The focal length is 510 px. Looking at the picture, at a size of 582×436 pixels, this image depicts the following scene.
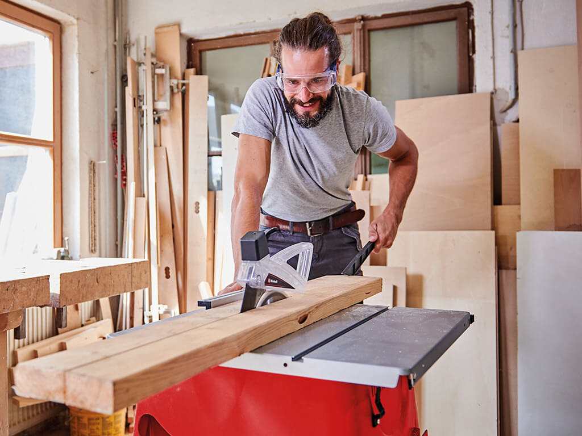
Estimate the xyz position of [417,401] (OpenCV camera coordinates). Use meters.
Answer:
(0.65, 0.95, 2.62)

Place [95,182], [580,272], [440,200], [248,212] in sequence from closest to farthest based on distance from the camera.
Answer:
[248,212] → [580,272] → [440,200] → [95,182]

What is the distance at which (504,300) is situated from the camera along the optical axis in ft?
8.74

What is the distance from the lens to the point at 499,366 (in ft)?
8.70

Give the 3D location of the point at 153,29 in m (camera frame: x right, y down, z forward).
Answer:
(-1.02, -1.40, 3.76)

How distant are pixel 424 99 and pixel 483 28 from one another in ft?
1.90

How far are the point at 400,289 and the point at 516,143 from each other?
1.03 m

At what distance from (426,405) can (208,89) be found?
257 centimetres

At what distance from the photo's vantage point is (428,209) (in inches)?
112

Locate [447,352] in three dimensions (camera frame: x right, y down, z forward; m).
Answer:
(0.79, 0.68, 2.56)

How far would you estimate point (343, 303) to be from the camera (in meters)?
1.43

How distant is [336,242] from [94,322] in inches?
83.1

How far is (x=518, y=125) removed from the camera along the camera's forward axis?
108 inches

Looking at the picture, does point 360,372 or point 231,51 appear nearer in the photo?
point 360,372

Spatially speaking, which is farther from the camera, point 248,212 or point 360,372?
point 248,212

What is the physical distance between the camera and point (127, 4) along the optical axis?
383 cm

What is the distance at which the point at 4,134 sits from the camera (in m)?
3.11

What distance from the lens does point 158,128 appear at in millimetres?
3691

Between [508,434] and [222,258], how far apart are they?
2.01 meters

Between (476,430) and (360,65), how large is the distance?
88.8 inches

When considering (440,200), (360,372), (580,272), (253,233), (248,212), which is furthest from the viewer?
(440,200)

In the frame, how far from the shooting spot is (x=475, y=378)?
255cm
